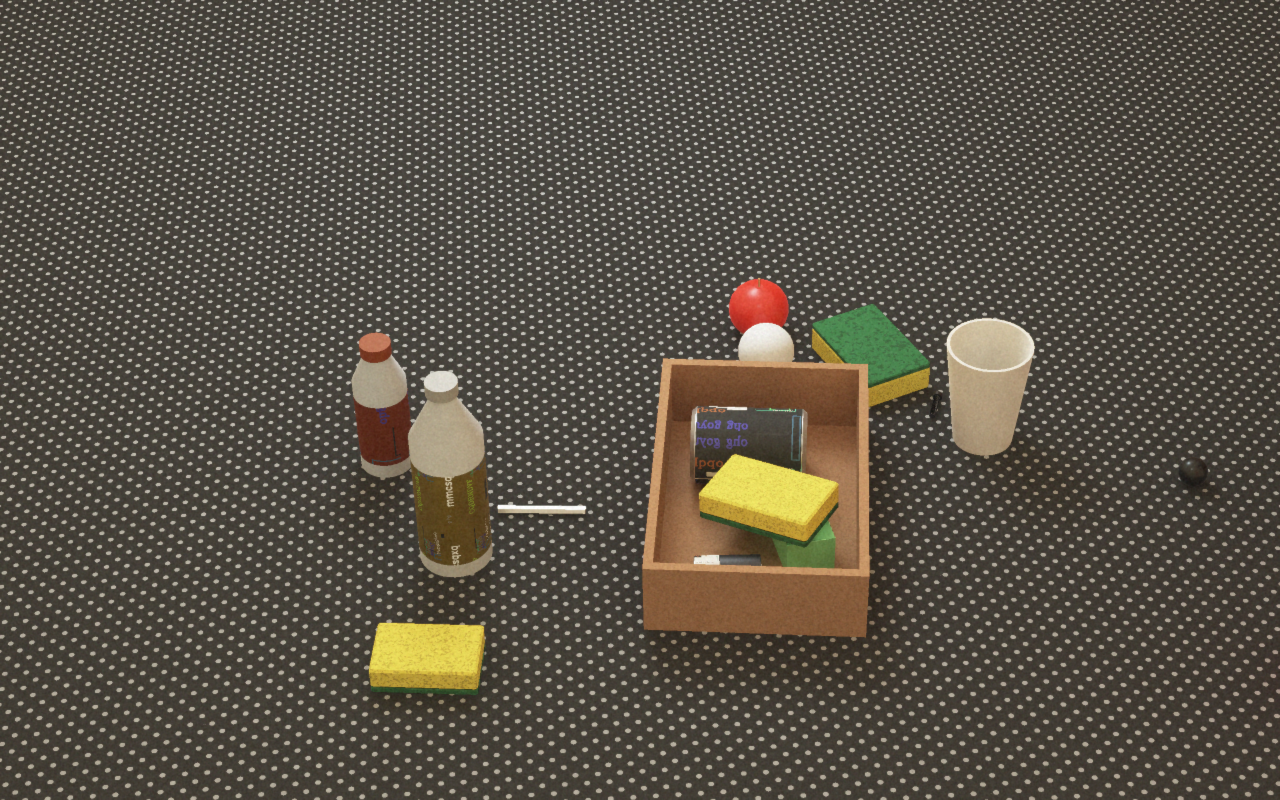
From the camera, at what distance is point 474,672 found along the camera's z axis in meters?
2.111

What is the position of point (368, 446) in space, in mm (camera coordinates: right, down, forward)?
(-262, 45, 2335)

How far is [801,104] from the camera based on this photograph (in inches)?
112.60

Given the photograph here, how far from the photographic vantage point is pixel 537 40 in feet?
9.793

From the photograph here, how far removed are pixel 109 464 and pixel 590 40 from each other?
35.95 inches

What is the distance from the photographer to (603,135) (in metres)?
2.817

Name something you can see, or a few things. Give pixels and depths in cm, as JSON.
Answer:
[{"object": "ball", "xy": [766, 344], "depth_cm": 242.3}]

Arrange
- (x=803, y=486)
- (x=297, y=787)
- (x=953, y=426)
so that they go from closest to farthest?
(x=297, y=787) < (x=803, y=486) < (x=953, y=426)

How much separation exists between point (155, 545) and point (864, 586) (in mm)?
674

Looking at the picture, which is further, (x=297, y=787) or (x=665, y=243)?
(x=665, y=243)

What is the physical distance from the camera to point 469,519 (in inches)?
86.81

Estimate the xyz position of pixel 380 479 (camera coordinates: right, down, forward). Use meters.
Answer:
(-0.252, 0.077, 2.353)

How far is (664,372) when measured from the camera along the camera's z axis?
2353 millimetres

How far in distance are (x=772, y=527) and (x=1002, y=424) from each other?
283 millimetres

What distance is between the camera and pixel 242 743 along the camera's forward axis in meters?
2.088

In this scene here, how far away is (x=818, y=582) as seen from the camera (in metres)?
2.134

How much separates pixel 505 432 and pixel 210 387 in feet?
1.032

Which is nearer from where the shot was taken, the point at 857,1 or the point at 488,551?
the point at 488,551
